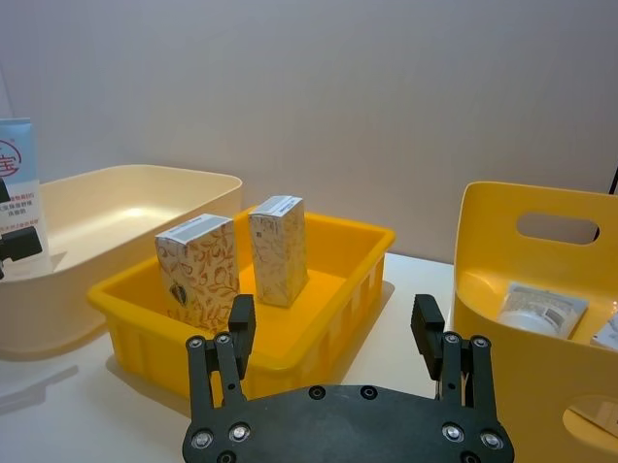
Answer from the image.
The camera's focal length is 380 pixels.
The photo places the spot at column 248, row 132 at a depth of 54.5 cm.
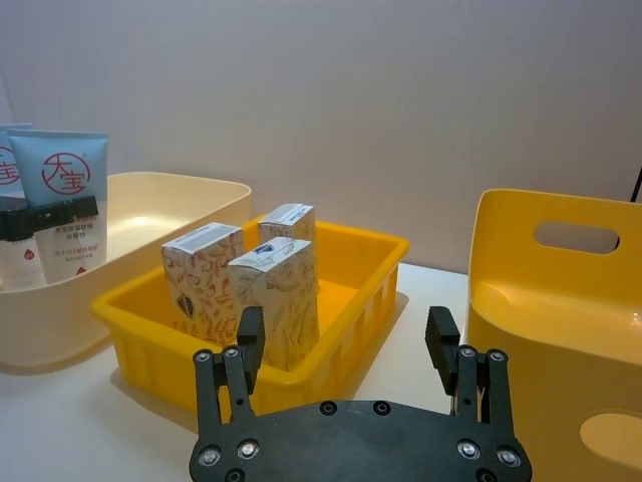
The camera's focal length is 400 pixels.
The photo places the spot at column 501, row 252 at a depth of 44.6 cm.
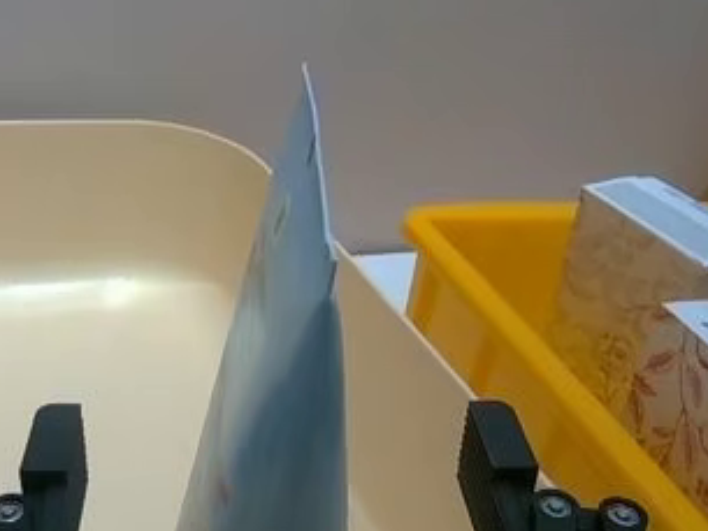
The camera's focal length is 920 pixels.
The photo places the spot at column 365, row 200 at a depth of 48.0 cm.
